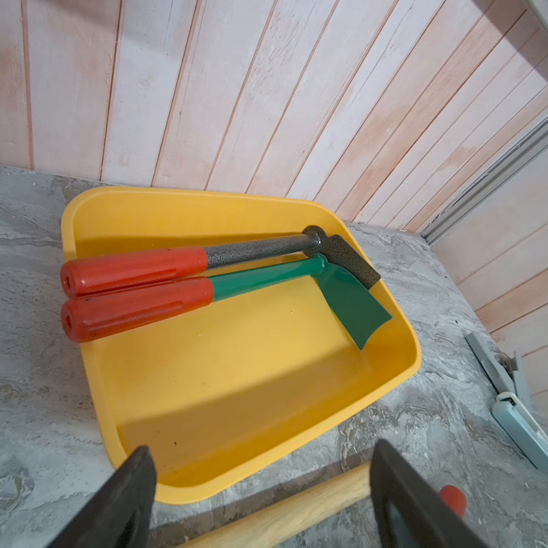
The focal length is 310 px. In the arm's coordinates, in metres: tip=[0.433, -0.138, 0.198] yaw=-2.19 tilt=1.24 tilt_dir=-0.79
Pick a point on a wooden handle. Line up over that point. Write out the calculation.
Wooden handle: pixel (275, 524)
Spot straight below the gripper: (173, 508)
Error right in the picture ≈ 0.093 m
Error up in the picture ≈ 0.002 m
Picture right, in the arm's axes = (cos(yaw), sin(yaw)) = (cos(-2.19), sin(-2.19)) = (-0.580, -0.814)
Picture up, in the arm's axes = (-sin(yaw), cos(yaw)) = (0.814, -0.580)
Move = error right × picture right + error up × picture up = 0.093 × (-0.580, -0.814) + 0.002 × (0.814, -0.580) = (-0.052, -0.077) m
New position = tip + move = (0.433, -0.138) + (-0.052, -0.077) = (0.381, -0.215) m
Distance to move = √((-0.052)² + (-0.077)²) = 0.093 m
Lined up already (within 0.02 m)? 0.093 ≥ 0.02, so no
